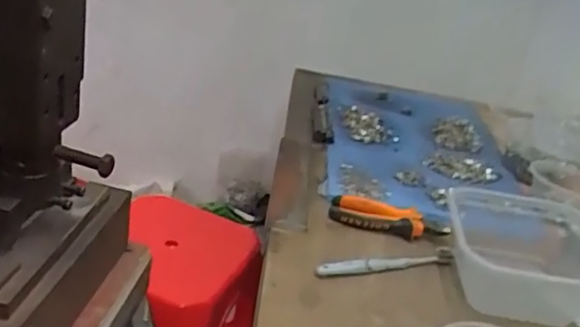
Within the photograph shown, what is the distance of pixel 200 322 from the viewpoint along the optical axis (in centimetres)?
98.0

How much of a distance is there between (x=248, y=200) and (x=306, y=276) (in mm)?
1098

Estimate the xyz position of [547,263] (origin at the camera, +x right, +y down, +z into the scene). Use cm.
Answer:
(31.8, 12.3, 74.2)

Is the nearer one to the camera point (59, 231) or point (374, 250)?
point (59, 231)

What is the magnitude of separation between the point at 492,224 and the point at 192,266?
0.566 m

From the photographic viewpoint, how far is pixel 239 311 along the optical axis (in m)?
1.314

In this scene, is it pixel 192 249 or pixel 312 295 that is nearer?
pixel 312 295

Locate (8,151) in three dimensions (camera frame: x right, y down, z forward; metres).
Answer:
(-0.226, -0.010, 0.484)

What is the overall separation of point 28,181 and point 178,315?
0.515 m

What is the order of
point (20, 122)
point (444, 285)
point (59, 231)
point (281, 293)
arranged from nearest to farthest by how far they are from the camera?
1. point (20, 122)
2. point (59, 231)
3. point (281, 293)
4. point (444, 285)

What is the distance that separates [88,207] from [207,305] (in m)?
0.413

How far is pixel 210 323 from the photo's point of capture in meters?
0.986

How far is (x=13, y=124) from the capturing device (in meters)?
0.465

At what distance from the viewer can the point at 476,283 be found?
621mm

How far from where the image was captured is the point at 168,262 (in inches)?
43.48

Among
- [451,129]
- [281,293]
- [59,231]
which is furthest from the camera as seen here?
[451,129]

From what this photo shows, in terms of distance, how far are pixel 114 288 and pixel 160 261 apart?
1.599 ft

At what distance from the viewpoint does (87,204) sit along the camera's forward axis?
1.968ft

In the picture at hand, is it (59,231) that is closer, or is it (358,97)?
(59,231)

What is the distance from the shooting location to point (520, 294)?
0.624m

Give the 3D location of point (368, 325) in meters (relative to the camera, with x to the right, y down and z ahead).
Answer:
(0.078, 0.161, 0.597)

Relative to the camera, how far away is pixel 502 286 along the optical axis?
2.028ft

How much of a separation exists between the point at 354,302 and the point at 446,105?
0.672 meters
